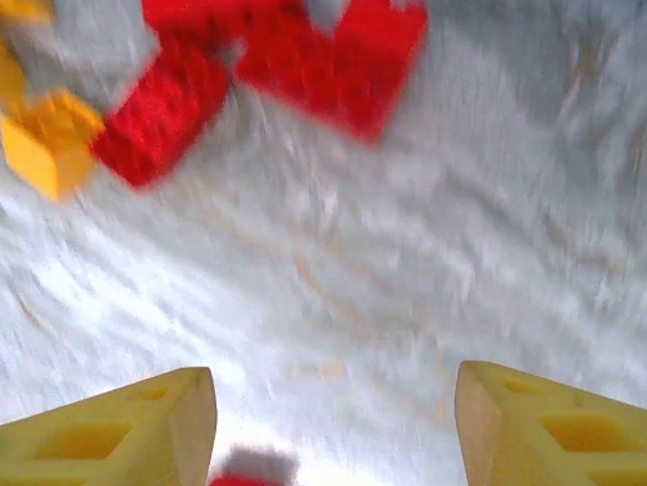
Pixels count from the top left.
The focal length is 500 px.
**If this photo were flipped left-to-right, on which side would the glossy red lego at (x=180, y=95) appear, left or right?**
right

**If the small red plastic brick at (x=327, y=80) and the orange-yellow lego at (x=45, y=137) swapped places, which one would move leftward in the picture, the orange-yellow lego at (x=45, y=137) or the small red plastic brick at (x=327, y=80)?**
the small red plastic brick

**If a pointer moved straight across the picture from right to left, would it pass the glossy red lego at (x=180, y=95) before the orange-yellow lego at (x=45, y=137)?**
yes

